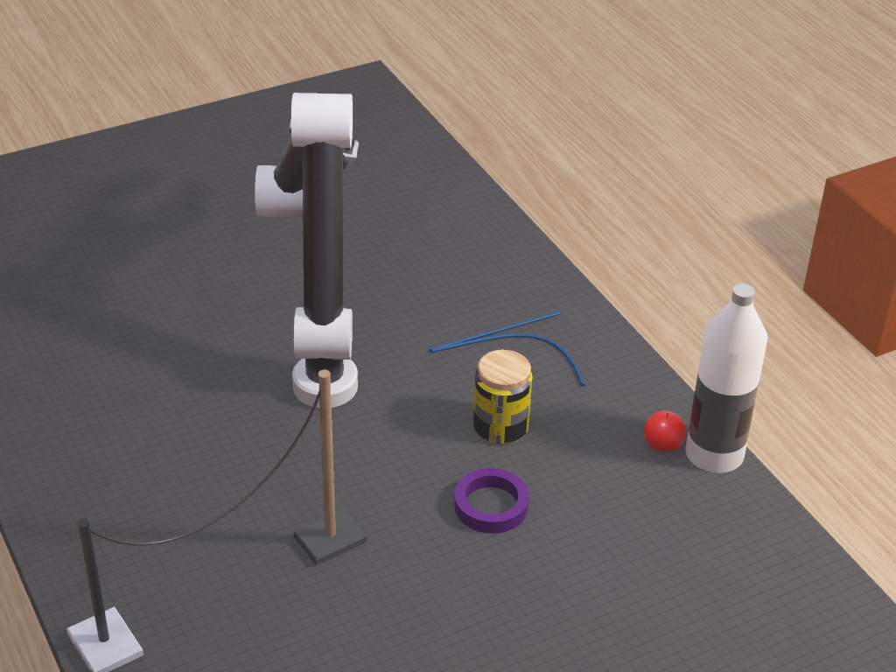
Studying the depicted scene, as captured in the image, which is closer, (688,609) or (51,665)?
(688,609)

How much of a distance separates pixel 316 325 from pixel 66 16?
2.789 meters

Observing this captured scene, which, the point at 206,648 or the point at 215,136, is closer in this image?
the point at 206,648

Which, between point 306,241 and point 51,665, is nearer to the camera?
point 306,241

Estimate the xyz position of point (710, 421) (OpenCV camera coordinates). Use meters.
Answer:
(0.380, 0.123, 2.326)

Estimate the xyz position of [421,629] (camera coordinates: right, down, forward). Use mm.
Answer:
(-36, 392, 2148)

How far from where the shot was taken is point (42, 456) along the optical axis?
93.73 inches

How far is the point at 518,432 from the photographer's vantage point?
241.0 cm

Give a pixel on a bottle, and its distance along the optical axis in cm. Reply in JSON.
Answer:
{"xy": [727, 384], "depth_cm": 227.3}

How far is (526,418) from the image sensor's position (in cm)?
240.8

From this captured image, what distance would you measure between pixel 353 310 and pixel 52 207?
61.1cm

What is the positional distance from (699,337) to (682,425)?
140.1 cm

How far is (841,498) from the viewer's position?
3.374 m

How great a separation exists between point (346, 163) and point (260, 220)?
31.5 centimetres

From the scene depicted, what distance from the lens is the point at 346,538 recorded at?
2.249 m

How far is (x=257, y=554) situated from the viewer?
224.3 centimetres

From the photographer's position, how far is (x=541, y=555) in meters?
2.253

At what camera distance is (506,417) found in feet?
7.806
